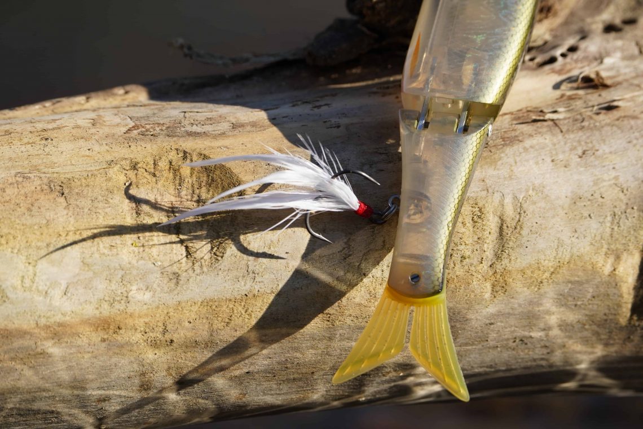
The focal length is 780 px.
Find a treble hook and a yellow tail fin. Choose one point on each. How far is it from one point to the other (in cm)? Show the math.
Treble hook: at (373, 215), depth ≈ 25.6 cm
Yellow tail fin: at (421, 340), depth ≈ 24.0 cm
Difference across the image ≈ 4.1 cm
Depth difference = 25.6 - 24.0 = 1.6 cm
Total distance = √(difference across the image² + depth difference²) = √(4.1² + 1.6²) = 4.4 cm
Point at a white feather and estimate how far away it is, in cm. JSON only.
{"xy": [293, 175], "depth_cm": 25.3}
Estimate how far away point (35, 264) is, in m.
0.240
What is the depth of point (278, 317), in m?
0.252
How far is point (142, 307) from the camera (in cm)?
24.4
